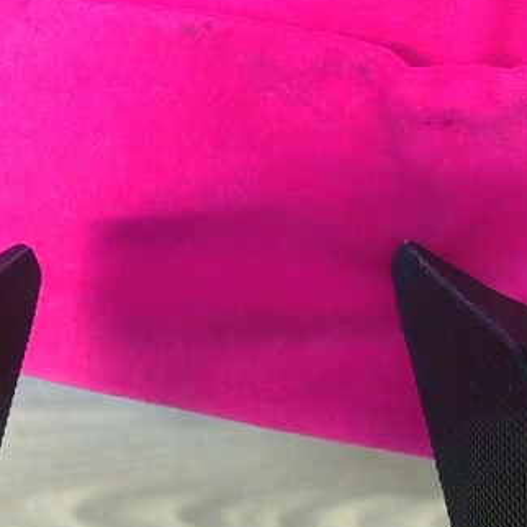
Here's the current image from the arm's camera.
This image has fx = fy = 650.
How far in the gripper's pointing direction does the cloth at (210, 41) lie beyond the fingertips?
Estimated 3.7 centimeters.

